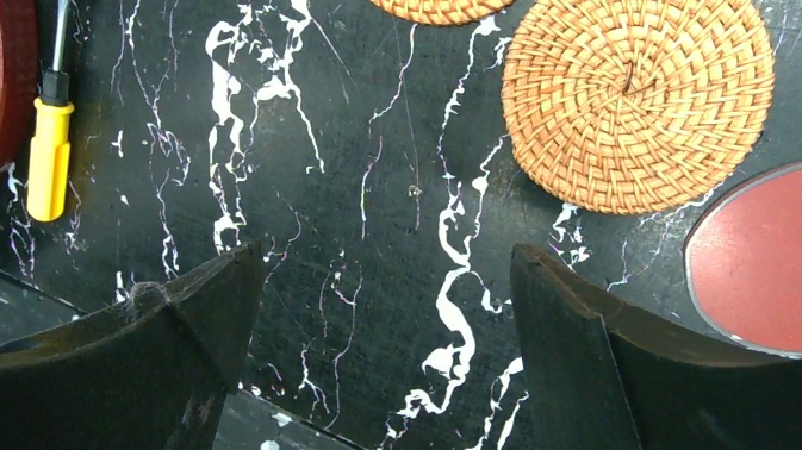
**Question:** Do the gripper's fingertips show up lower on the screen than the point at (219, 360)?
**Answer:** no

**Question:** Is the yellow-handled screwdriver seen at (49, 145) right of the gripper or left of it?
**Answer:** left

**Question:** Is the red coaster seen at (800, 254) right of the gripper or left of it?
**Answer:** right

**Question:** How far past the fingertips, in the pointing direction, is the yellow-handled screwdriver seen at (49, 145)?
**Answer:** 13.6 cm

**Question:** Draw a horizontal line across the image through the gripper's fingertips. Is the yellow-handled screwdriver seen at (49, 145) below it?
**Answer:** no

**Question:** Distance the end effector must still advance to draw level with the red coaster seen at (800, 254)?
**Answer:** 2.4 cm

